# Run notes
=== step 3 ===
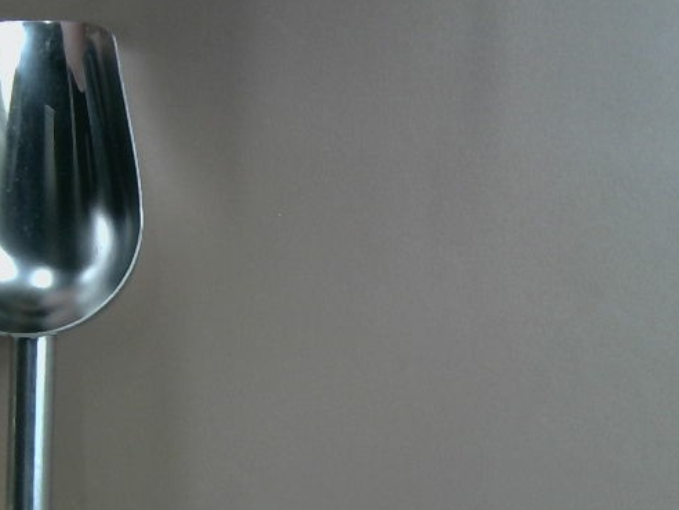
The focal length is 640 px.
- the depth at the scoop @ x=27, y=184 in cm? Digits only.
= 28.2
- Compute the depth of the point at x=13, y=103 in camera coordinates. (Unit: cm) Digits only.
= 28.2
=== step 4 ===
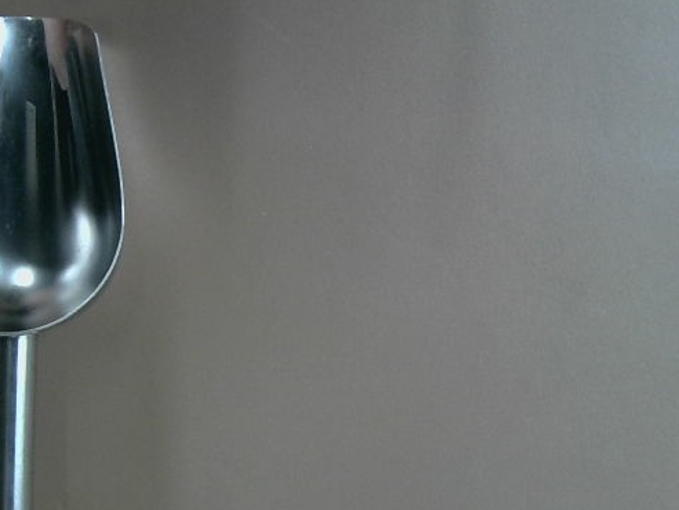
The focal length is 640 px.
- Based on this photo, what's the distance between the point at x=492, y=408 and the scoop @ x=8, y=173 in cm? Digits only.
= 25.9
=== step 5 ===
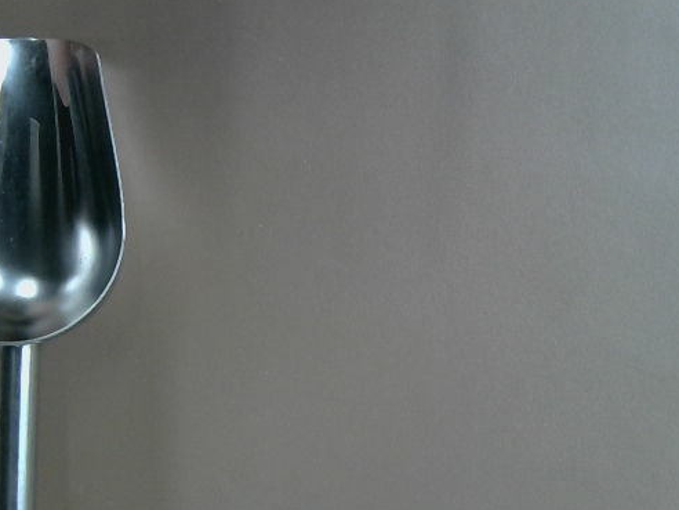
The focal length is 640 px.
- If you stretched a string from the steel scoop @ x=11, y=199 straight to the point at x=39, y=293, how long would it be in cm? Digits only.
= 4.6
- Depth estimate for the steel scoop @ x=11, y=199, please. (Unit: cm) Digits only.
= 28.8
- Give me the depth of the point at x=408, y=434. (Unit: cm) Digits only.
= 33.5
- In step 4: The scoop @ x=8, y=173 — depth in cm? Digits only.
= 27.9
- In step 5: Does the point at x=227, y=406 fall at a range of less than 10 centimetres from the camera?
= no
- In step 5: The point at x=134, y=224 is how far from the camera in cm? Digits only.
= 31.6
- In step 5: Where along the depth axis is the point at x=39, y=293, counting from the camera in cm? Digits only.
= 28.5
